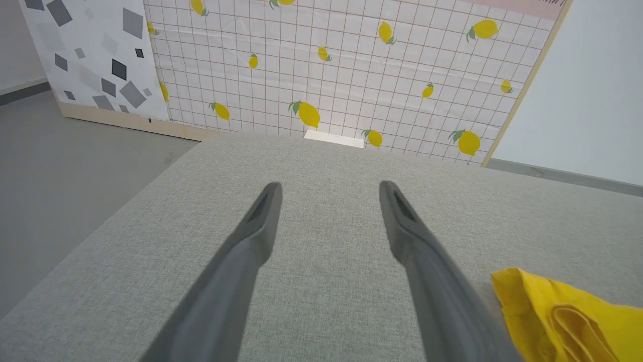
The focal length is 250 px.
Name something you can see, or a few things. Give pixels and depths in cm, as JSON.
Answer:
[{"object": "garment", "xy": [567, 311], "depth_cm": 15.9}]

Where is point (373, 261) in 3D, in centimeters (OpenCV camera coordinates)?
(4.8, 8.1, 22.1)

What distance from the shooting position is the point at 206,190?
0.953 ft

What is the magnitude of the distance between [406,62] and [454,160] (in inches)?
16.31

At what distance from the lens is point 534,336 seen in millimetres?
165

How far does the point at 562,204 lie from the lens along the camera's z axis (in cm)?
33.1

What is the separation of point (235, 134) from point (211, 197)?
17.9cm

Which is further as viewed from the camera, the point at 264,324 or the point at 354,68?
the point at 354,68

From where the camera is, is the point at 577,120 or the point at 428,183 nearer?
the point at 428,183

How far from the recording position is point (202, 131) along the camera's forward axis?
3.365 feet

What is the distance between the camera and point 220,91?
91.3 cm

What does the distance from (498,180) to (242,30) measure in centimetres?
81.7

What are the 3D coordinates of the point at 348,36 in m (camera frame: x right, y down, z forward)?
(0.087, -0.418, 0.752)

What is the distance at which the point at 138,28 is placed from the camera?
0.815 metres

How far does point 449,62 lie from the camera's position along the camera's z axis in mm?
753

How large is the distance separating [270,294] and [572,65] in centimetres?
126.6

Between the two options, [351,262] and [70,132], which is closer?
[351,262]

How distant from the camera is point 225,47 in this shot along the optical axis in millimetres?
819
